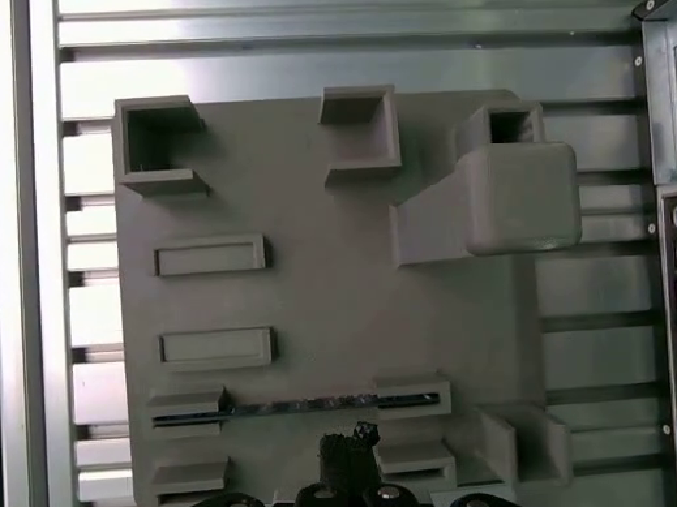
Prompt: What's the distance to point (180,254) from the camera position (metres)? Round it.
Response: 0.25 m.

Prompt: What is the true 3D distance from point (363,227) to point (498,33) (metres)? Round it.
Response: 0.13 m.

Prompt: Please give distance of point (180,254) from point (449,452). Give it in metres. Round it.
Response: 0.16 m.

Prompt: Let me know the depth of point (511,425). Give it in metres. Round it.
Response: 0.27 m.

